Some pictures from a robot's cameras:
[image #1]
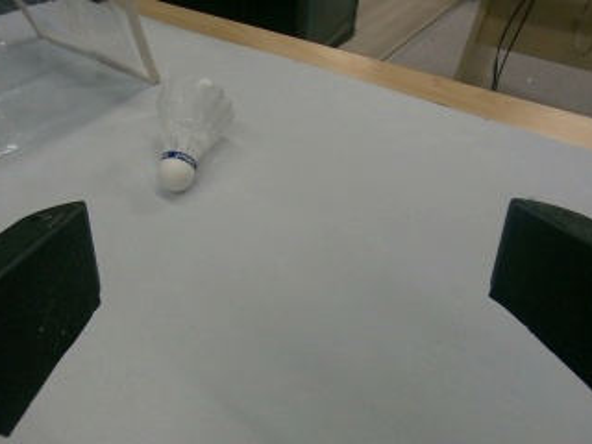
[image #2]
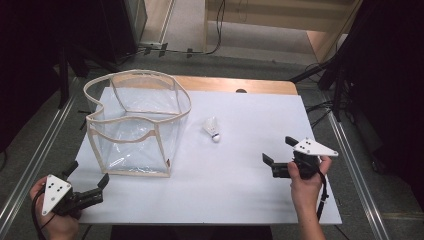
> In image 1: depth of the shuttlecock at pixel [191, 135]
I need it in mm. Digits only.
287
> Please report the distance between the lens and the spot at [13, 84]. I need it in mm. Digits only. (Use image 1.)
385
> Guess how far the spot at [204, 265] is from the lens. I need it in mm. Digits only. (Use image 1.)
244
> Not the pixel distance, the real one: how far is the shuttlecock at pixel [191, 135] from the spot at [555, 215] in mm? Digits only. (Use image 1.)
249
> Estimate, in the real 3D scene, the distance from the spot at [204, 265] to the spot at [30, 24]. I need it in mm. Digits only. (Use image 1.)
473
